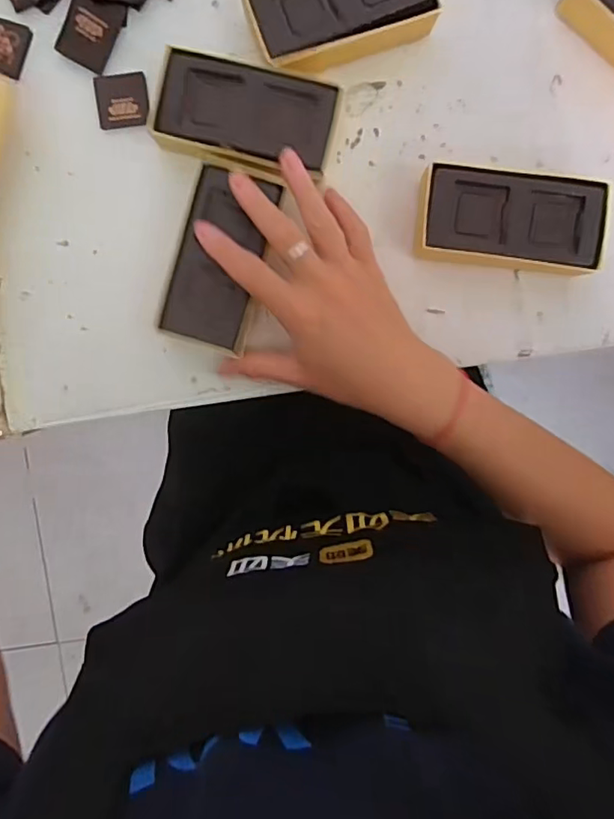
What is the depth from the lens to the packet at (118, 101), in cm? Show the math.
Edge pixels: (121, 74), (121, 129)
Actual span parallel to the image plane ≈ 3.7 cm
Span in pixels = 129 − 74 = 55 px
Focal length ≈ 560 px
Distance = focal length × actual span ÷ span in pixels = 560 × 3.7 ÷ 55 = 37.7 cm
